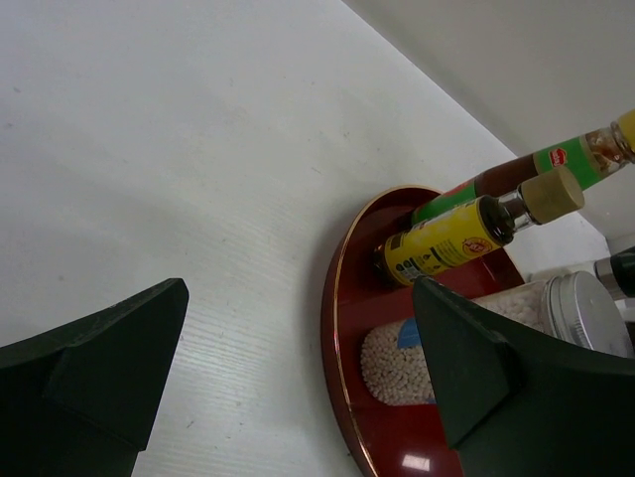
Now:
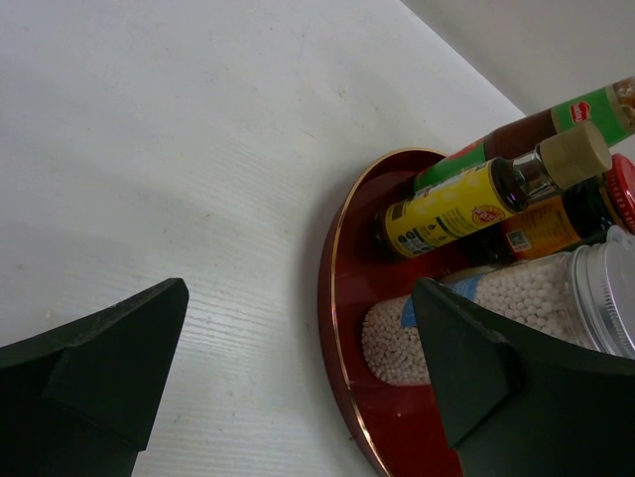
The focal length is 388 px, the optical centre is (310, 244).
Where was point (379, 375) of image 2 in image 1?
[377, 394]
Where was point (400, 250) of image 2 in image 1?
[398, 278]
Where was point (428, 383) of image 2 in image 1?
[422, 401]
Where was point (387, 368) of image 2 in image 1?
[384, 387]
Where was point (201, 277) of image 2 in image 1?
[215, 296]
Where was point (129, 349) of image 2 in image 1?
on the gripper
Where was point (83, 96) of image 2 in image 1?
[121, 133]
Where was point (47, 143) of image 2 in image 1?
[89, 173]
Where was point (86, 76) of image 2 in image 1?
[124, 116]
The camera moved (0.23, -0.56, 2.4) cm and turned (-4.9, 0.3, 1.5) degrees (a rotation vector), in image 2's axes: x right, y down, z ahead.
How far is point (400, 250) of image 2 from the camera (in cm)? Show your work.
In image 1: (398, 278)
Lens distortion: small
With the camera's turn undone = (398, 278) rotated by (4.9, -0.3, -1.5) degrees = (396, 242)
Parallax in y = 242 - 250 = -8 px, too small to triangulate
Depth by eye: about 28.6 cm
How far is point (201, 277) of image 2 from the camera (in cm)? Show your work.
In image 1: (215, 296)
Lens distortion: small
With the camera's turn undone = (215, 296) rotated by (4.9, -0.3, -1.5) degrees = (215, 265)
Parallax in x = 215 - 201 = 14 px
Pixels from centre = 215 - 310 = -95 px
Depth = (focal length * move right - pixels from centre * move ahead) / parallax = (388 * 0.23 - (-95) * 2.4) / 14 = (89.24 - (-228)) / 14 = 317.24 / 14 = 22.7 cm
